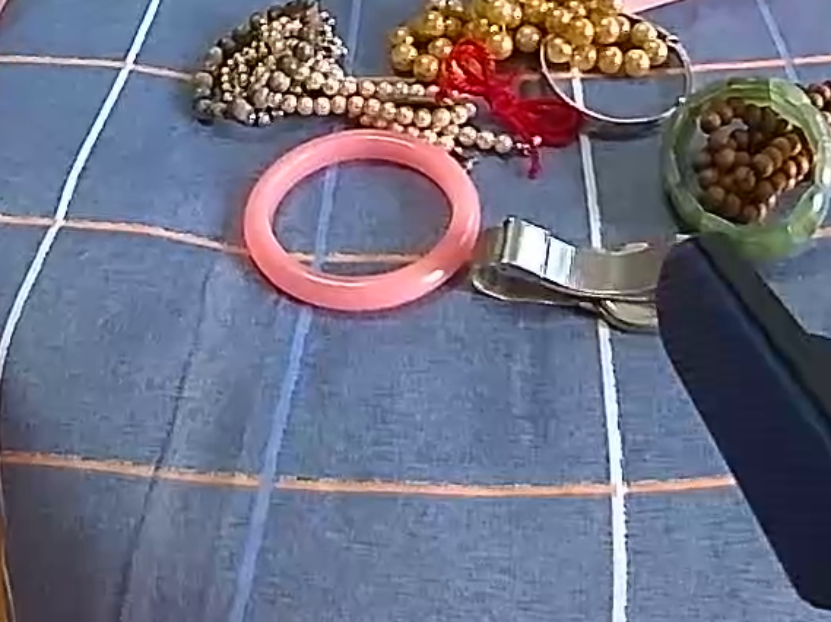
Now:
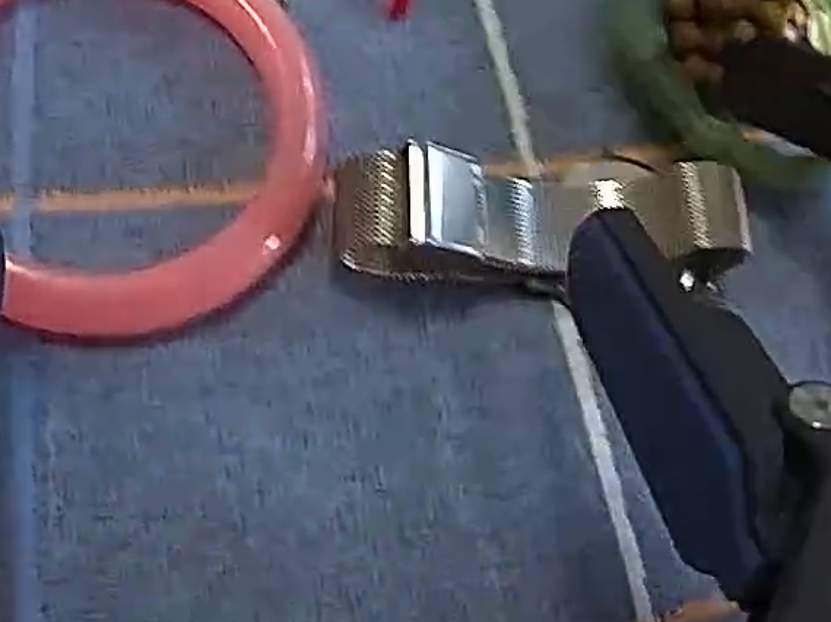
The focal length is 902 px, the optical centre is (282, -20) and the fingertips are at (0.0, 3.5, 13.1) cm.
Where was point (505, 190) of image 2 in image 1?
[567, 252]
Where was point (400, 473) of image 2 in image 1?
[489, 387]
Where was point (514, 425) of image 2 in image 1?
[559, 372]
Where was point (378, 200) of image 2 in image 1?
[491, 249]
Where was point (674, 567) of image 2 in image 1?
[643, 458]
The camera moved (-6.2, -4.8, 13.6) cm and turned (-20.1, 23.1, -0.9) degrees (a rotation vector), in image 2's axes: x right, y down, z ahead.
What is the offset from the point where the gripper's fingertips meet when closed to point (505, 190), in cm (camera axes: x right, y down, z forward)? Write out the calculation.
Match in image 1: (567, 252)
Lens distortion: significant, but it mostly cancels in the depth
Without the rotation = (567, 252) rotated by (20.1, -23.1, 0.9) degrees = (185, -79)
Disparity in x = 185 - 505 = -320 px
Pixels from centre = 185 - 282 = -97 px
Depth = (focal length × move right - pixels from centre × move ahead) / disparity = (902 × (-6.2) - (-97) × 13.6) / (-320) = (-5592.4 - (-1319.2)) / (-320) = -4273.2 / (-320) = 13.4 cm
Right of the camera ≈ 3.4 cm
Down from the camera ≈ 3.2 cm
Offset = (right, down, depth) - fingertips = (3.4, 3.2, 13.4) - (0.0, 3.5, 13.1) = (3.4, -0.3, 0.3) cm
Is that point where the fingertips would close? maybe
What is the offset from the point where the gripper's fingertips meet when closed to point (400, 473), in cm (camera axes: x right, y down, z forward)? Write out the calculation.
Match in image 1: (489, 387)
Lens distortion: significant, but it mostly cancels in the depth
Without the rotation = (489, 387) rotated by (20.1, -23.1, 0.9) degrees = (111, 41)
Disparity in y = 41 - 473 = -432 px
Pixels from centre = 41 - (-20) = 61 px
Depth = (focal length × move down - pixels from centre × move ahead) / disparity = (902 × (-4.8) - 61 × 13.6) / (-432) = (-4329.6 - 829.6) / (-432) = -5159.2 / (-432) = 11.9 cm
Right of the camera ≈ 1.8 cm
Down from the camera ≈ 7.3 cm
Offset = (right, down, depth) - fingertips = (1.8, 7.3, 11.9) - (0.0, 3.5, 13.1) = (1.8, 3.8, -1.2) cm
Is that point where the fingertips would close? no
